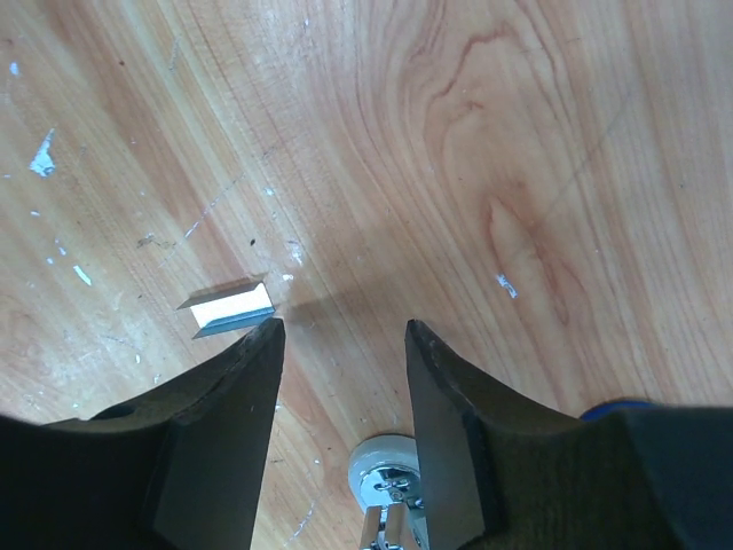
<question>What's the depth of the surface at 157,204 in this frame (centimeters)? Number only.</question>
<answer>15.0</answer>
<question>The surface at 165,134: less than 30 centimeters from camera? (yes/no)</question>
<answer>yes</answer>
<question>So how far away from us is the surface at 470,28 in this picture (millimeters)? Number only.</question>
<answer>115</answer>
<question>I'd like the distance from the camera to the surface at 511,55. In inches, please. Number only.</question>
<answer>4.6</answer>
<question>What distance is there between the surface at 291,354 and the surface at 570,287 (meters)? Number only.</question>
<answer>0.098</answer>
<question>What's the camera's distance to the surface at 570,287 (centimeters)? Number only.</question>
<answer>13.7</answer>
